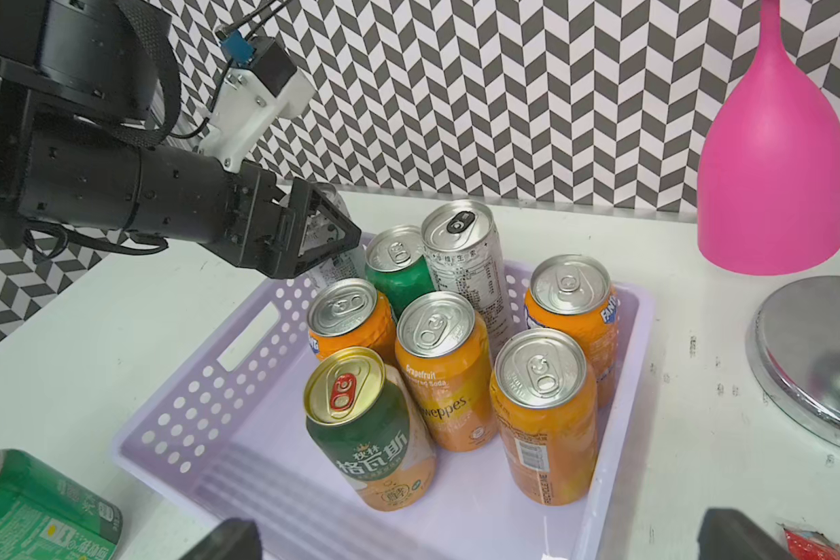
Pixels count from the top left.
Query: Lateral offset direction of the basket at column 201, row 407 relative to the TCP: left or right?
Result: left
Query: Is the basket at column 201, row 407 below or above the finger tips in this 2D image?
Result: above
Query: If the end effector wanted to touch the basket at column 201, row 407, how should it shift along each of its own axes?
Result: left 22.2 cm / down 19.1 cm / forward 24.0 cm
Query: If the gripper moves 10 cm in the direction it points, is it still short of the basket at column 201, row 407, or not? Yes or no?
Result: yes
